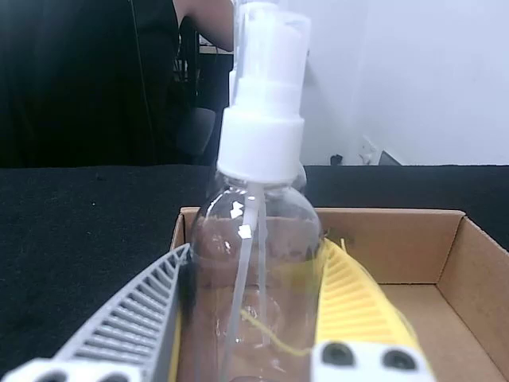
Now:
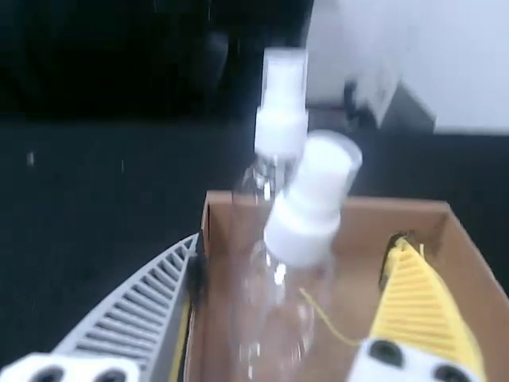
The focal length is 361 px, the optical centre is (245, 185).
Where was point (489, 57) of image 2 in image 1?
[467, 122]
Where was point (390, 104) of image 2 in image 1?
hidden
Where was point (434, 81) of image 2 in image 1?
[416, 148]
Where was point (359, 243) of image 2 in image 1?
hidden
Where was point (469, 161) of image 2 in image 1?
[469, 199]
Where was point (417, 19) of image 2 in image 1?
[393, 95]
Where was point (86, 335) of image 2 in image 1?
on the gripper
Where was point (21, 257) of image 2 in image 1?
out of view
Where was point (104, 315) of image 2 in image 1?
on the gripper
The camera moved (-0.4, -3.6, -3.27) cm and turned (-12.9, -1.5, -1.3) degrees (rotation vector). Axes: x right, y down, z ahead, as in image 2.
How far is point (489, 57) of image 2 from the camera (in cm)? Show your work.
Same point in image 1: (467, 122)
Lens distortion: small
With the camera's turn undone = (467, 122) rotated by (12.9, 1.5, 1.3) degrees = (498, 37)
Parallax in y = 37 - 57 = -20 px
Pixels from centre = 37 - 185 = -148 px
Depth = (focal length * move down - pixels from centre * move ahead) / parallax = (361 * (-3.6) - (-148) * (-3.27)) / (-20) = (-1299.6 - 483.96) / (-20) = -1783.56 / (-20) = 89.2 cm
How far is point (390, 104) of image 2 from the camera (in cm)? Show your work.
Same point in image 1: hidden, so can't triangulate
Estimated depth ≈ 139.1 cm
